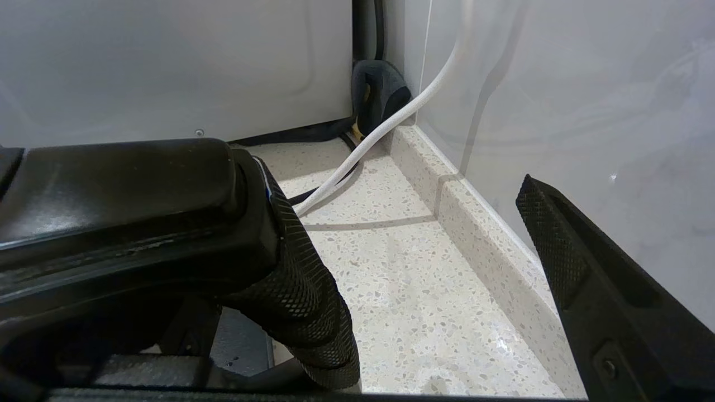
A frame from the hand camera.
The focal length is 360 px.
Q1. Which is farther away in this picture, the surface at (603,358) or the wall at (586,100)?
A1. Probably the wall at (586,100).

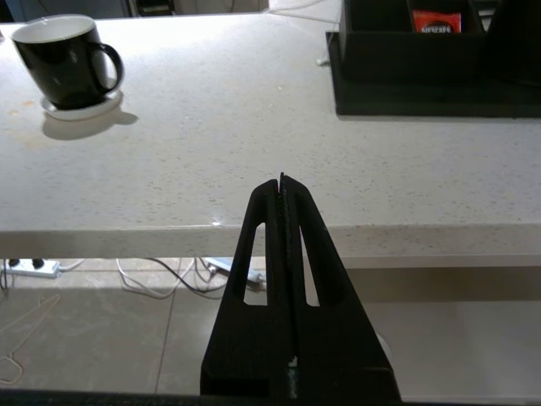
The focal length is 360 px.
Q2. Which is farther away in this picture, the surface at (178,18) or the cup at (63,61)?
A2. Probably the surface at (178,18).

